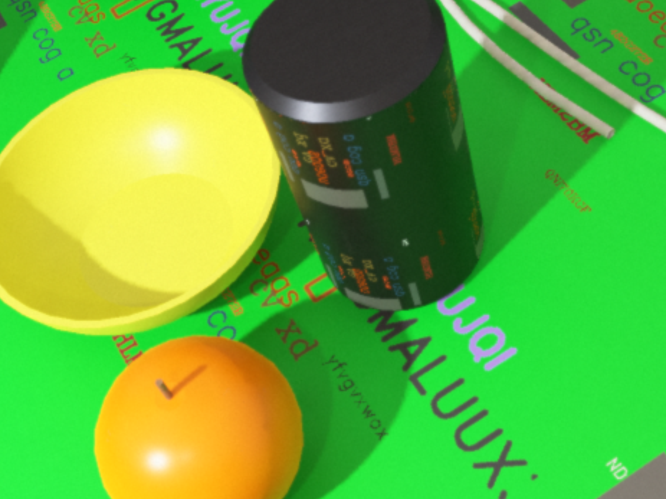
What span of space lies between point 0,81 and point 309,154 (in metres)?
0.257

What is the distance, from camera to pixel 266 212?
0.426m

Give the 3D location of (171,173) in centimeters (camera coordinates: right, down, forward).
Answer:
(-7.0, -3.3, 49.4)

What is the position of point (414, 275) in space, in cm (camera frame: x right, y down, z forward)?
(3.0, 0.9, 41.1)

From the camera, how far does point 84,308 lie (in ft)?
1.496

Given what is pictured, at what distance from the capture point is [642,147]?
45.3 centimetres

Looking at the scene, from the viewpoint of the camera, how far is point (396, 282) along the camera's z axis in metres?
0.414

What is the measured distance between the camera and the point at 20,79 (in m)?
0.553

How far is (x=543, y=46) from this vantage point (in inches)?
19.26

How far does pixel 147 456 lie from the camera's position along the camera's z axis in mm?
358

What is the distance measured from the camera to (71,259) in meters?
0.477

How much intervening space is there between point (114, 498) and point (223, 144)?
168 mm

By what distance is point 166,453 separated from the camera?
35.6 centimetres

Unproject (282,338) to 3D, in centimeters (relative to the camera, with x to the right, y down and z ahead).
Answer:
(-1.9, 3.5, 44.1)
